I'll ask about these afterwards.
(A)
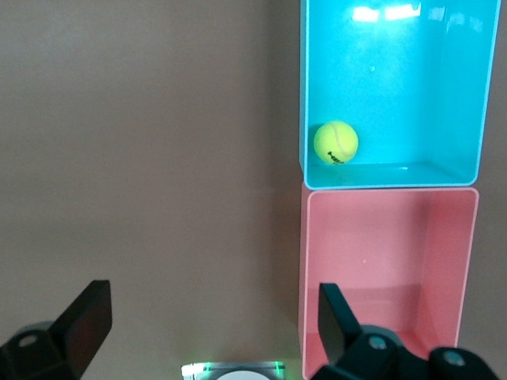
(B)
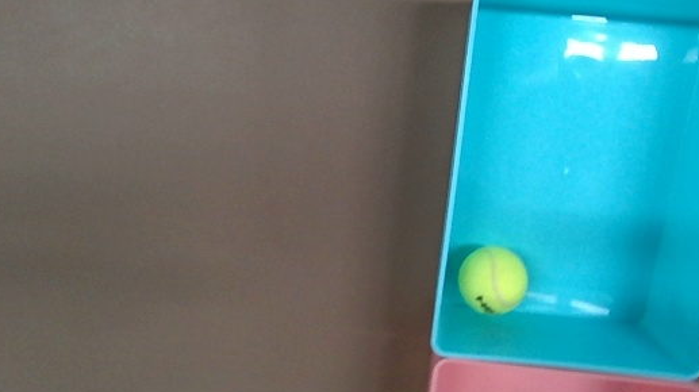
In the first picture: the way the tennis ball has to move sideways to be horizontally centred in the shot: left.
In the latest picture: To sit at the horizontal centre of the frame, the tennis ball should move left.
